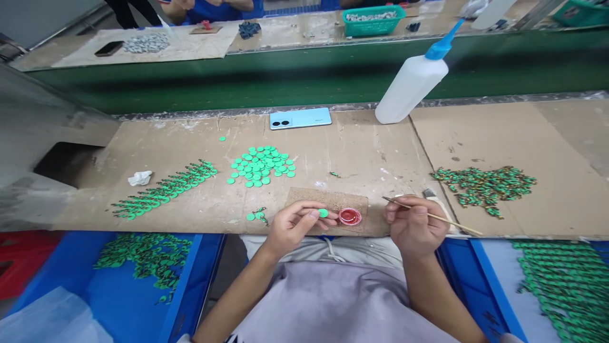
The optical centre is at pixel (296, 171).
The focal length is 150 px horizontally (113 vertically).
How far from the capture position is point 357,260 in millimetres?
365

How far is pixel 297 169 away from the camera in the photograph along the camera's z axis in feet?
1.150

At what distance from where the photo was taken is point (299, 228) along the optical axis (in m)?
0.221

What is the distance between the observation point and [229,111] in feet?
1.456

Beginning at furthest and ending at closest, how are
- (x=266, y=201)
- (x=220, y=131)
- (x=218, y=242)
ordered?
(x=218, y=242)
(x=220, y=131)
(x=266, y=201)

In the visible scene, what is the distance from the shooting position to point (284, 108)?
43.2 centimetres

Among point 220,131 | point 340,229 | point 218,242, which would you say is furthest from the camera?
point 218,242

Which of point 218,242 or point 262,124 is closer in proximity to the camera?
point 262,124

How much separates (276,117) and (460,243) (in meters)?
0.657

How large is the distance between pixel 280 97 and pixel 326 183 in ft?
1.238

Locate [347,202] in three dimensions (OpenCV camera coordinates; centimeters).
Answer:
(10.3, 8.4, 30.6)

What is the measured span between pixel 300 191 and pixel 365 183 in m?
0.141

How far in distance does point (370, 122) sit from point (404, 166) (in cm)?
17.0

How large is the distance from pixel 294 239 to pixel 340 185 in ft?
0.561

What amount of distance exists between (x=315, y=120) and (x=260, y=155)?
186 millimetres

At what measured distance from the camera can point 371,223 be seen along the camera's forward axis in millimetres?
291

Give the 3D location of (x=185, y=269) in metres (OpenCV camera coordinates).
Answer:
(-0.273, 0.319, 0.372)

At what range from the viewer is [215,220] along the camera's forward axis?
317 millimetres

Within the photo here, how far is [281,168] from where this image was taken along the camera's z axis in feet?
1.146

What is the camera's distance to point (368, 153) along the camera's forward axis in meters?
0.352

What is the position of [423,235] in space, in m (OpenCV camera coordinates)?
(0.170, 0.114, 0.202)

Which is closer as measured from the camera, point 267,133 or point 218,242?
point 267,133
